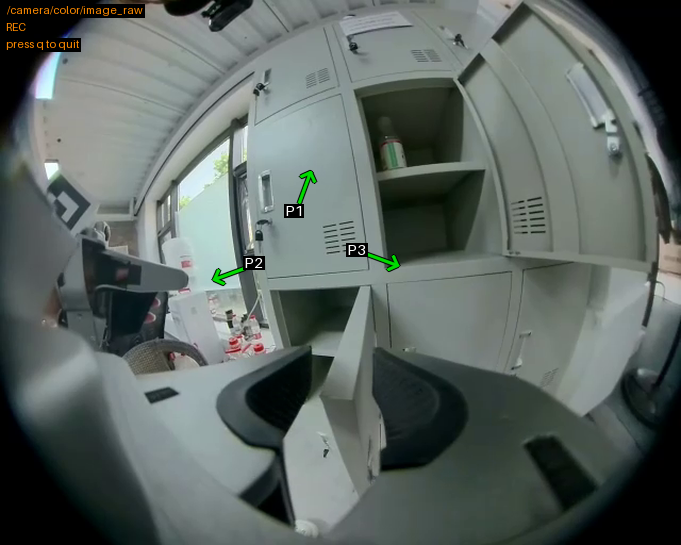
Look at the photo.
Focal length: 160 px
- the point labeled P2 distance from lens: 64.1 in
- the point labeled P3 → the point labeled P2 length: 82.5 in
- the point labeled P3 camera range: 12.6 in
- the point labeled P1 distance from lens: 12.5 in
